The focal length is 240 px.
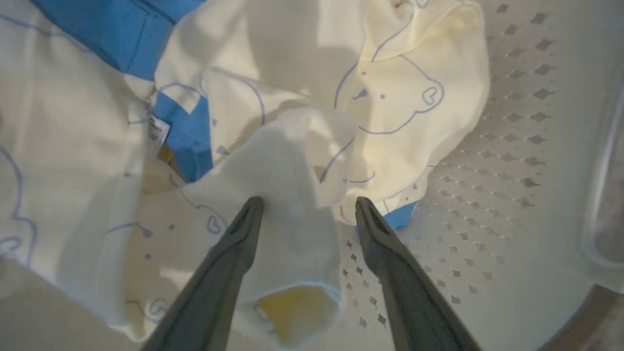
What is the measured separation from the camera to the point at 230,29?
0.133 metres

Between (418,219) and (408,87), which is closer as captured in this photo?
(408,87)

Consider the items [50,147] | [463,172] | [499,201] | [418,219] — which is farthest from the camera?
[418,219]

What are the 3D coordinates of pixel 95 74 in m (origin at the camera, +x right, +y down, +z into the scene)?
(-0.113, -0.051, 0.122)

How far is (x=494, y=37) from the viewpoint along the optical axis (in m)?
0.125

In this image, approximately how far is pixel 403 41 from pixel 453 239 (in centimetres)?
12.9

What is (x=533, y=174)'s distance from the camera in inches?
4.65

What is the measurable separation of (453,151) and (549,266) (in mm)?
81

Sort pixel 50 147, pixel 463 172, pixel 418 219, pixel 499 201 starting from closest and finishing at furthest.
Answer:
pixel 50 147 → pixel 499 201 → pixel 463 172 → pixel 418 219

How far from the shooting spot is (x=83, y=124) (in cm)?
11.8

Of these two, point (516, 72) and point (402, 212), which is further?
point (402, 212)

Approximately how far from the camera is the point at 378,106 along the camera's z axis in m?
0.136

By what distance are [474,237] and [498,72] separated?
0.321 feet

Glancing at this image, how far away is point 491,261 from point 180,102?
20.2 centimetres

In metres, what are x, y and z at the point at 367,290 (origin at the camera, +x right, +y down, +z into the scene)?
(0.040, 0.082, 0.165)

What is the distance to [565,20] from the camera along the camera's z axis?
0.313ft

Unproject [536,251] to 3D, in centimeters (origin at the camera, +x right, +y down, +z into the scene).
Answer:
(11.5, 4.1, 11.7)

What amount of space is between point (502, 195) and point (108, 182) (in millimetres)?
214

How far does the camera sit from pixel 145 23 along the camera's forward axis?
13.3 cm

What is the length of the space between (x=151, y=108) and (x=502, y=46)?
0.200m

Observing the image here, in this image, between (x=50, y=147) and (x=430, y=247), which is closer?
(x=50, y=147)

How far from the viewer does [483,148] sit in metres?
0.141

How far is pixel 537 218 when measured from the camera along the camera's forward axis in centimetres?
11.8
